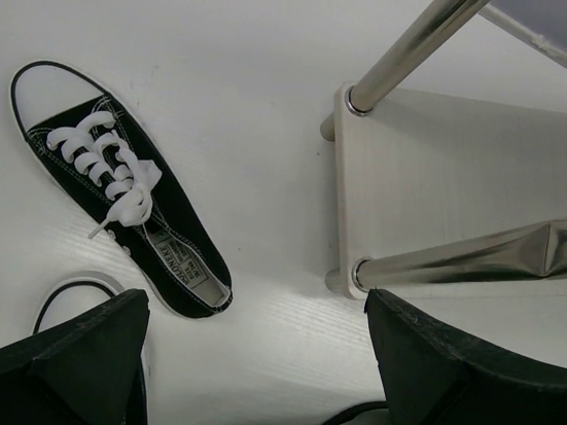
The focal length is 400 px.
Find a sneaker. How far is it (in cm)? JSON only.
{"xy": [78, 129], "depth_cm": 30.8}
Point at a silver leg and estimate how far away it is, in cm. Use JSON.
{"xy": [439, 21], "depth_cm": 24.9}
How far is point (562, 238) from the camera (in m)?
0.173
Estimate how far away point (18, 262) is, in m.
0.330
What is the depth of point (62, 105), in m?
0.346
